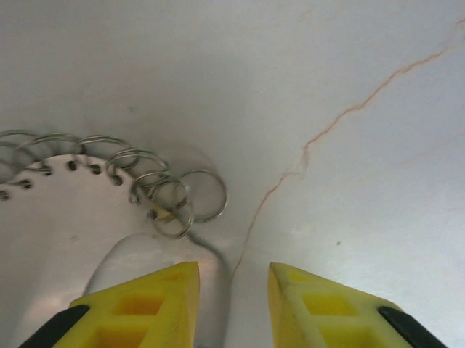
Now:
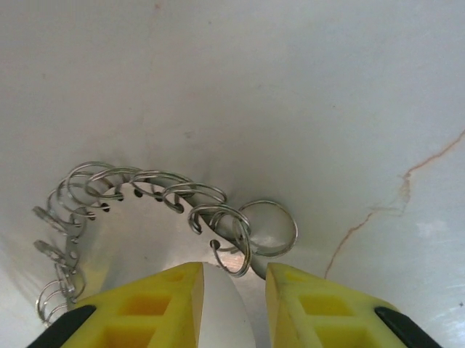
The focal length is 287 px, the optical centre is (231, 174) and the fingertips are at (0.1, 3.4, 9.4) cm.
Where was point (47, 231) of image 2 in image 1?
out of view
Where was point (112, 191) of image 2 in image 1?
[39, 164]
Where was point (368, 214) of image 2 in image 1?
[281, 178]
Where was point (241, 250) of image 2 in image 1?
[178, 219]
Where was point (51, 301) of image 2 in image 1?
out of view
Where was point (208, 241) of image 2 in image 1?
[146, 212]
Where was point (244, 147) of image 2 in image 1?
[185, 120]
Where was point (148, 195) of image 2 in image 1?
[83, 168]
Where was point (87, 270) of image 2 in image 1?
out of view
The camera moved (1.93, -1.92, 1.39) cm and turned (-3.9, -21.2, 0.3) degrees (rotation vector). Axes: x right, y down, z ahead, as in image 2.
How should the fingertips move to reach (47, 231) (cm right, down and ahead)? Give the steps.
Match in image 1: out of view, so can't triangulate
Depth by eye ≈ 14.6 cm
Right of the camera ≈ -9.5 cm
Down from the camera ≈ 3.0 cm
Offset = (right, down, depth) − fingertips = (-9.5, 3.0, 14.6) − (0.1, 3.4, 9.4) = (-9.6, -0.4, 5.2) cm
Would closing now pinch that exact spot? no
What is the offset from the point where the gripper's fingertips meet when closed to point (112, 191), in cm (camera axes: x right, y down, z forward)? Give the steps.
Match in image 1: (39, 164)
Lens distortion: small
Without the rotation = (39, 164) rotated by (3.9, 21.2, -0.3) degrees = (166, 148)
Disparity in x = 166 − 112 = 54 px
Pixels from centre = 166 − 231 = -65 px
Depth = (focal length × move right − pixels from centre × move ahead) ÷ disparity = (287 × 1.93 − (-65) × 1.39) ÷ 54 = (553.91 − (-90.35)) ÷ 54 = 644.26 ÷ 54 = 11.9 cm
Right of the camera = (x − centre x) × depth ÷ focal length = (112 − 231) × 11.9 ÷ 287 = -4.9 cm
Down from the camera = (y − centre y) × depth ÷ focal length = (191 − 174) × 11.9 ÷ 287 = 0.7 cm
Offset = (right, down, depth) − fingertips = (-4.9, 0.7, 11.9) − (0.1, 3.4, 9.4) = (-5.0, -2.7, 2.5) cm
Would closing now pinch that exact spot? no
